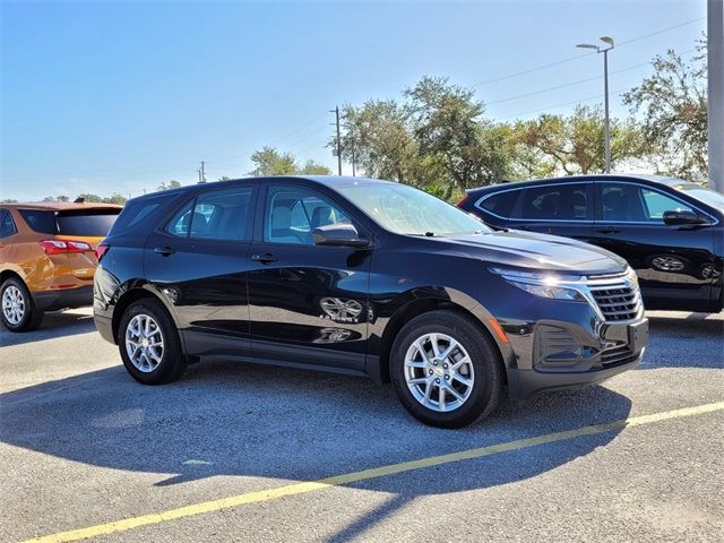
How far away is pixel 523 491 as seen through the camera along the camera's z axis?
343cm

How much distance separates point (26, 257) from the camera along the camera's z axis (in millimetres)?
9031

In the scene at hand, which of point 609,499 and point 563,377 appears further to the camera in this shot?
point 563,377

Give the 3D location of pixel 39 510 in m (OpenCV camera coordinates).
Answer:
(-1.66, 1.23, 3.48)

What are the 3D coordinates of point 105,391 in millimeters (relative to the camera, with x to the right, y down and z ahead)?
(-2153, 1012, 5699)

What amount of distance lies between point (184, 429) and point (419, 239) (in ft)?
6.73

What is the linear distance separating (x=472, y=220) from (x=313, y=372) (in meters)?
1.93

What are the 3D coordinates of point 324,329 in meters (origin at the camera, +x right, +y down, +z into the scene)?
(-0.27, 0.41, 4.80)

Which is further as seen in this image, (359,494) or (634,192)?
(634,192)

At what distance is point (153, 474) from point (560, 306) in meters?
2.58

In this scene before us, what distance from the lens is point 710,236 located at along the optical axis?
683 cm

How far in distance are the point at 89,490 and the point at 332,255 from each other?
2135 millimetres

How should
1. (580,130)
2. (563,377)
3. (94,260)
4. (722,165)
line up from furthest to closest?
(580,130) > (722,165) > (94,260) > (563,377)

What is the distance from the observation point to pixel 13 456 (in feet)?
14.2

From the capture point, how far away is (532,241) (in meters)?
4.82

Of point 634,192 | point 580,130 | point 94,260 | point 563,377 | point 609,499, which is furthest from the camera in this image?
point 580,130

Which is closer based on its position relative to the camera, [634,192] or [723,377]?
[723,377]

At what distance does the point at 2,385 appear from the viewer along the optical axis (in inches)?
247

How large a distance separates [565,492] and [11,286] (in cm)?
829

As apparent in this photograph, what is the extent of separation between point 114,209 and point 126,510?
7.18m

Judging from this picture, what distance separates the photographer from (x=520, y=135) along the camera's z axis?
1825 inches

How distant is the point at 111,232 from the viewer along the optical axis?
6285 millimetres

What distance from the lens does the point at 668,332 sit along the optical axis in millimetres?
7250
